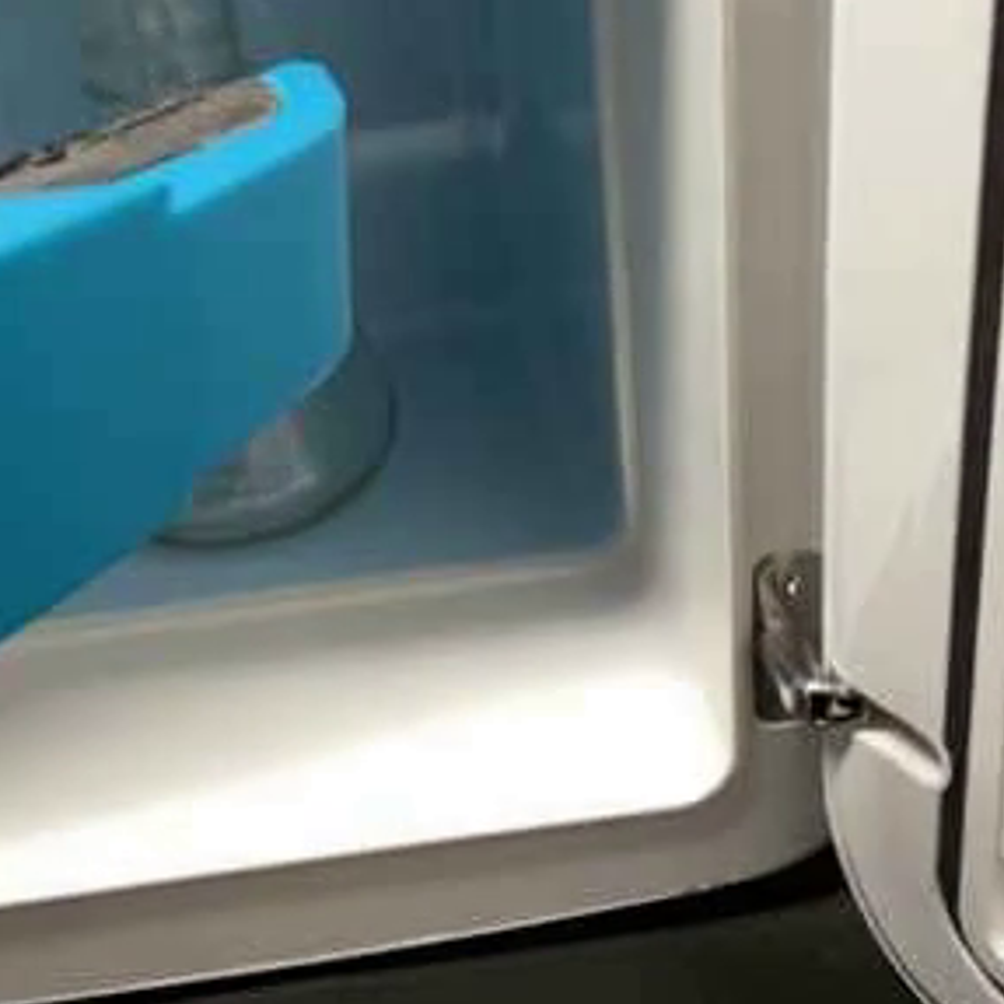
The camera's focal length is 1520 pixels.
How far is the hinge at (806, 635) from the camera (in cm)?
25.8
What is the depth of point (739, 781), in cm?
27.5
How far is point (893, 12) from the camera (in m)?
0.201
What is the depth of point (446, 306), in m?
0.453
